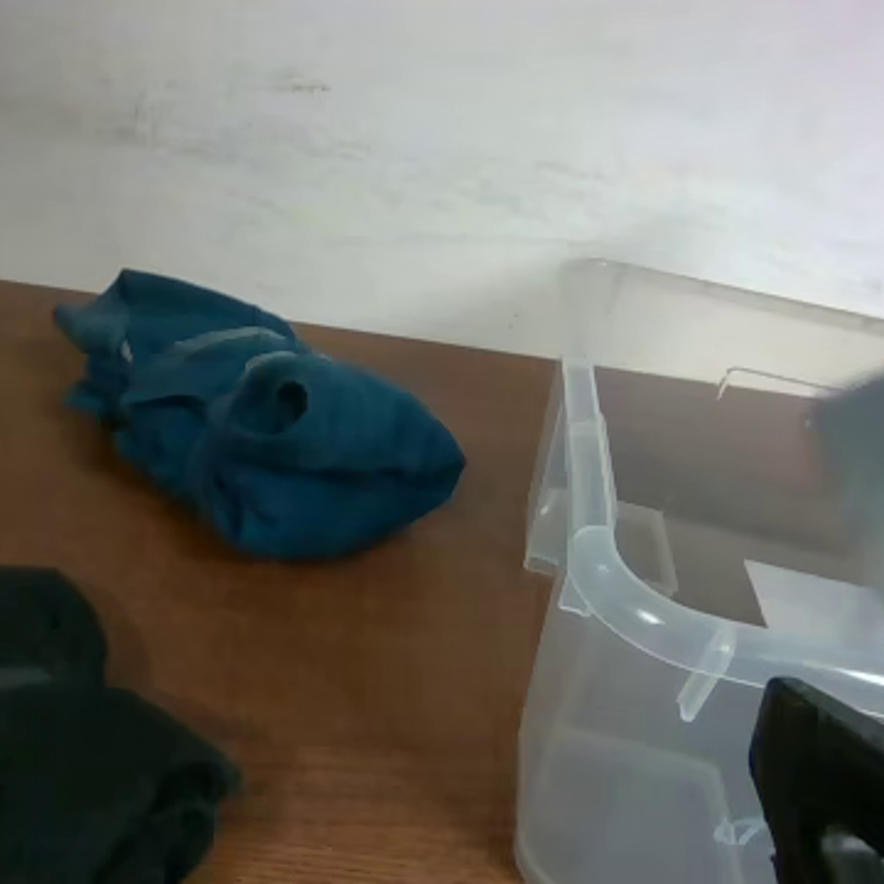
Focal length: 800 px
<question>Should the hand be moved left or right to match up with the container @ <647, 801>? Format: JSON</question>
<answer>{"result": "right"}</answer>
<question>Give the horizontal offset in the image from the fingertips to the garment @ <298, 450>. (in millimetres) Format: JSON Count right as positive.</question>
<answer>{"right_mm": -34}</answer>
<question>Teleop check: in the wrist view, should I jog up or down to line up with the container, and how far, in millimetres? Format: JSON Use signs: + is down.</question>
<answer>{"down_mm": 100}</answer>
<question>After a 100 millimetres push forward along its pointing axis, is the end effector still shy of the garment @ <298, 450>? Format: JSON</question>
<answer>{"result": true}</answer>
